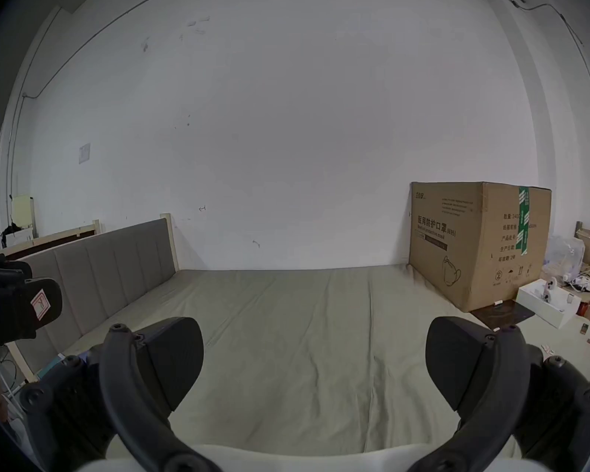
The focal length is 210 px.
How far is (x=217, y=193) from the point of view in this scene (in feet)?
3.86

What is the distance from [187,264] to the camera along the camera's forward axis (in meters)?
1.30

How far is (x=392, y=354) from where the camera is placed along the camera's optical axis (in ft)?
1.63

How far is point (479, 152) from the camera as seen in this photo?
935 millimetres

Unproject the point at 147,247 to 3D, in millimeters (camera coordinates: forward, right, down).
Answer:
(994, -818, 72)

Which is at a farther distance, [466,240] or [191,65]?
[191,65]

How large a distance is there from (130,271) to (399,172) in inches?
60.28

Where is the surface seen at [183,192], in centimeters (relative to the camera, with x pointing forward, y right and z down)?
(119.3, -70.5, -26.3)

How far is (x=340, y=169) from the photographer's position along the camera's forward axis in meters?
1.09

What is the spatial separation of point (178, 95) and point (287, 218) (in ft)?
3.62

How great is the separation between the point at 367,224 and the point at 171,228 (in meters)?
1.23

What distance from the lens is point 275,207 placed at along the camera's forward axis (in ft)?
3.83

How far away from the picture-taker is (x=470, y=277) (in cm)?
58.6

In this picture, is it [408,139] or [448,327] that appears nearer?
[448,327]

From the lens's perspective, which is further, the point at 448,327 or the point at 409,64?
the point at 409,64

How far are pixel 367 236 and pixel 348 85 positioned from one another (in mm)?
884

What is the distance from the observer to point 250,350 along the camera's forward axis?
0.57 meters
